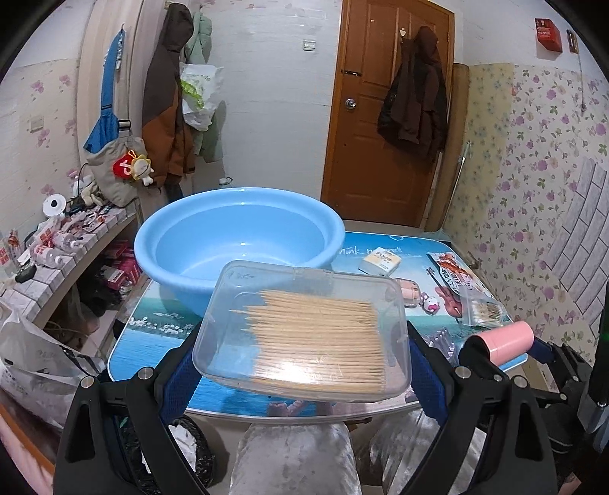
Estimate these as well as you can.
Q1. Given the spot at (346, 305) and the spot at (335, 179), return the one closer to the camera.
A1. the spot at (346, 305)

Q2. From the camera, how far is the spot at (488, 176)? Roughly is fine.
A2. 108 centimeters

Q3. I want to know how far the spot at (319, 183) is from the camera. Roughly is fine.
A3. 165 centimeters

